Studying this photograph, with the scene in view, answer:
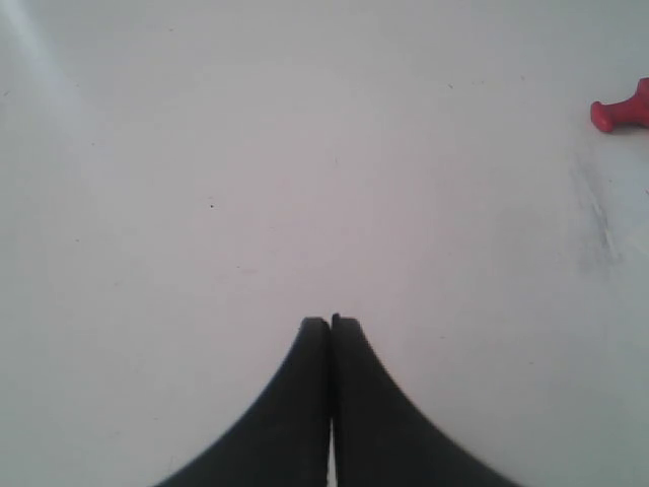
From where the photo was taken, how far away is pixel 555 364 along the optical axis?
0.234 m

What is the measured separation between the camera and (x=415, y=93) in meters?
0.393

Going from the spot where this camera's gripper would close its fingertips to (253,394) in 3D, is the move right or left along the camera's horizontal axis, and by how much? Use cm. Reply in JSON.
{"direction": "left", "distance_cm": 3.4}

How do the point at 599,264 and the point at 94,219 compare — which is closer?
the point at 599,264

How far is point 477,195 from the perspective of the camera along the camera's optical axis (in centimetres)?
31.1

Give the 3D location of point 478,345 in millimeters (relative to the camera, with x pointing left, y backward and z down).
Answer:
(-75, -242, 60)

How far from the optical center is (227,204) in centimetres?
31.4

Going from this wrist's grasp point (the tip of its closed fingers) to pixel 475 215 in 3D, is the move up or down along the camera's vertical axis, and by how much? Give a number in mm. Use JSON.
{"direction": "up", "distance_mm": 35}

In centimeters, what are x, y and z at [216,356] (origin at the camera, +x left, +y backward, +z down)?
(5.1, -24.3, 6.6)

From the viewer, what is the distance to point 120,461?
0.696 feet

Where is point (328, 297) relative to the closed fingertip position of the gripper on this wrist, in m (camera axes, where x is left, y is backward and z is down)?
(-0.001, -0.144, 0.009)

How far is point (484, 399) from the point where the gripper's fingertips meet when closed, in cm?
13.5

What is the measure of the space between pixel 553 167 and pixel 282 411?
0.983ft

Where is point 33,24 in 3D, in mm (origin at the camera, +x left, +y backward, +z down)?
(287, -501, -195)

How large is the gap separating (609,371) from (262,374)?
15.9cm

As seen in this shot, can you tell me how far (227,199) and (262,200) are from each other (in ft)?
0.073

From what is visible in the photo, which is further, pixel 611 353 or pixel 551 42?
pixel 551 42

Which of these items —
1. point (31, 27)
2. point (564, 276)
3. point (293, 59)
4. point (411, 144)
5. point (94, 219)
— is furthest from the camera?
point (31, 27)

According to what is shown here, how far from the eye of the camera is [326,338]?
0.103 metres

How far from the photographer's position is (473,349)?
240mm

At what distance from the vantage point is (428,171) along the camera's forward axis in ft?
1.075

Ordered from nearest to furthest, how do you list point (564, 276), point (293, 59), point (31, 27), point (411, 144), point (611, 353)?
1. point (611, 353)
2. point (564, 276)
3. point (411, 144)
4. point (293, 59)
5. point (31, 27)

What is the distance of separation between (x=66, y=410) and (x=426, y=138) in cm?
26.8

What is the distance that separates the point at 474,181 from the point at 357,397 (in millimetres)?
261

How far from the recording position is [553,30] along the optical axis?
45.7 centimetres

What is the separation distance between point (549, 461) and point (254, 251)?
174mm

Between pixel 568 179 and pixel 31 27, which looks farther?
pixel 31 27
